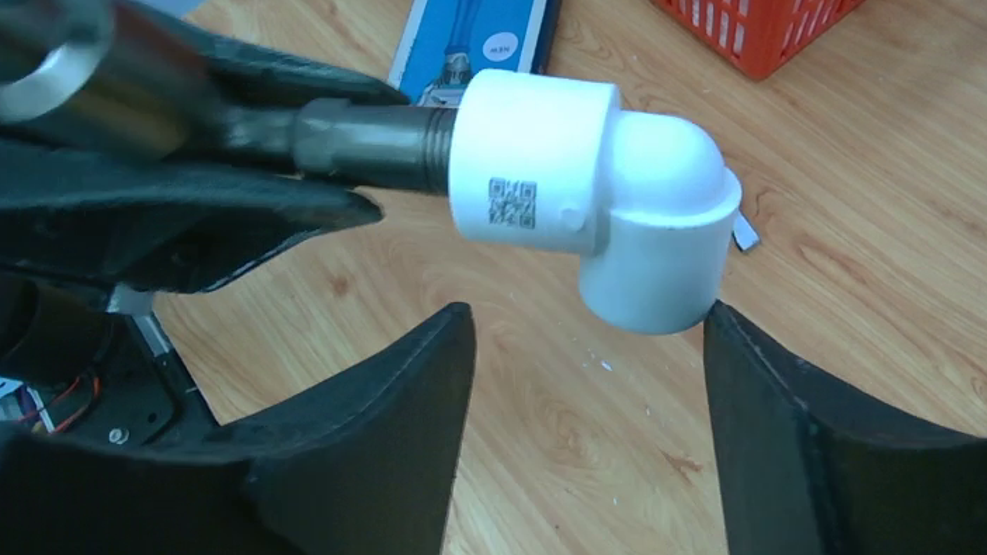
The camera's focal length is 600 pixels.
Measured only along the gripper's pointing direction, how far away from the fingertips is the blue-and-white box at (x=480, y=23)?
35.0 centimeters
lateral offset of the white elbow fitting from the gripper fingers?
right: 0.7 centimeters
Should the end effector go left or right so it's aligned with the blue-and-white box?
left
